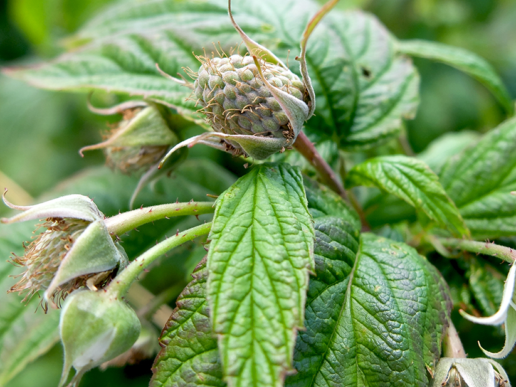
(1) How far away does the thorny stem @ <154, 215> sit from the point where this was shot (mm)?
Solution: Roughly 88 mm from the viewpoint.
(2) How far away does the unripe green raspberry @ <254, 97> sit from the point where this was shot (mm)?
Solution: Roughly 82 mm from the viewpoint.
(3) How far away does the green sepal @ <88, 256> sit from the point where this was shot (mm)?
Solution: Roughly 81 mm from the viewpoint.
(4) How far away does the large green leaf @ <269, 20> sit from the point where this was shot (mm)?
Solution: Roughly 111 mm from the viewpoint.
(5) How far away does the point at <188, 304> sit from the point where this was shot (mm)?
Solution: Roughly 85 mm from the viewpoint.
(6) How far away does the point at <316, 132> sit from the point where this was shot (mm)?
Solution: Roughly 107 mm from the viewpoint.
